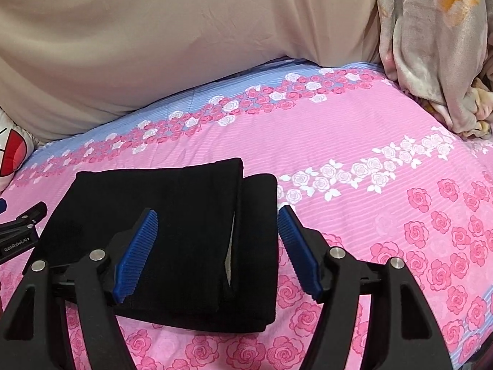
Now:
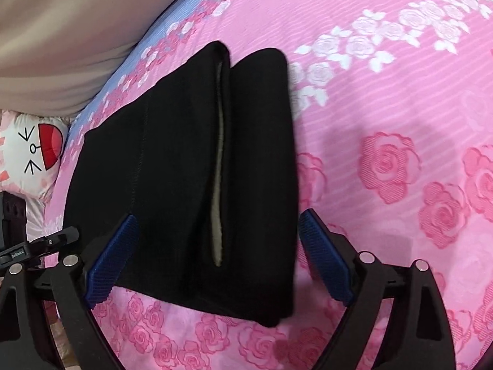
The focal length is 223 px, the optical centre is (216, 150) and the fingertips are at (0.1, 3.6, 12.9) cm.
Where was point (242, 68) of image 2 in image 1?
[251, 181]
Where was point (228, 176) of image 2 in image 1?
[238, 248]
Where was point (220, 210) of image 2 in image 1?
[231, 265]
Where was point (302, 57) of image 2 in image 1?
[284, 183]
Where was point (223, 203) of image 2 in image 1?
[234, 263]
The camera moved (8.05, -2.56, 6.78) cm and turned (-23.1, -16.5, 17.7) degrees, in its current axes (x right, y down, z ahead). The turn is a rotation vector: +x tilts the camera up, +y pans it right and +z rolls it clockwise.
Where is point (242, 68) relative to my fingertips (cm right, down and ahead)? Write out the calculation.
In image 1: (251, 181)
Lens distortion: small
Without the rotation = (251, 181) rotated by (23.1, 16.5, -17.7) degrees = (319, 64)
Shift in x = 319 - 242 = 77 px
Pixels from centre = 319 - 216 = 103 px
Depth = (focal length * move right - pixels from centre * move ahead) / shift = (223 * 8.05 - 103 * 6.78) / 77 = (1795.15 - 698.34) / 77 = 1096.81 / 77 = 14.2 cm
Right of the camera ≈ 1.8 cm
Down from the camera ≈ -5.6 cm
Offset = (right, down, depth) - fingertips = (1.8, -5.6, 14.2) - (0.1, 3.6, 12.9) = (1.7, -9.2, 1.3) cm
Between the fingers? no
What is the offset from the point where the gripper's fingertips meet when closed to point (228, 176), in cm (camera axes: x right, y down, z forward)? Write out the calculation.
In image 1: (238, 248)
Lens distortion: small
Without the rotation = (238, 248) rotated by (23.1, 16.5, -17.7) degrees = (318, 136)
Shift in x = 318 - 228 = 90 px
Pixels from centre = 318 - 216 = 102 px
Depth = (focal length * move right - pixels from centre * move ahead) / shift = (223 * 8.05 - 102 * 6.78) / 90 = (1795.15 - 691.56) / 90 = 1103.59 / 90 = 12.3 cm
Right of the camera = (x - centre x) * depth / focal length = (228 - 216) * 12.3 / 223 = 0.7 cm
Down from the camera = (y - centre y) * depth / focal length = (176 - 150) * 12.3 / 223 = 1.4 cm
Offset = (right, down, depth) - fingertips = (0.7, 1.4, 12.3) - (0.1, 3.6, 12.9) = (0.6, -2.2, -0.6) cm
Between the fingers? no
